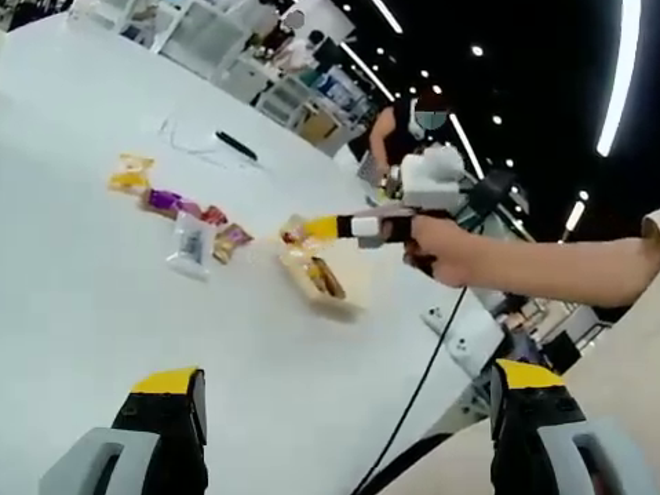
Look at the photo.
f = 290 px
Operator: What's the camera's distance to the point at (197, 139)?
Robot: 53.5 cm.
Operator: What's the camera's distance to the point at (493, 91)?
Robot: 337.9 cm.
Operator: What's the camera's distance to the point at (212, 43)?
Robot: 128.0 cm.
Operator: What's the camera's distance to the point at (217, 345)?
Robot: 26.5 cm.
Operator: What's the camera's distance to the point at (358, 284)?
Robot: 57.1 cm.
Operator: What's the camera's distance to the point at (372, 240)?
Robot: 33.0 cm.
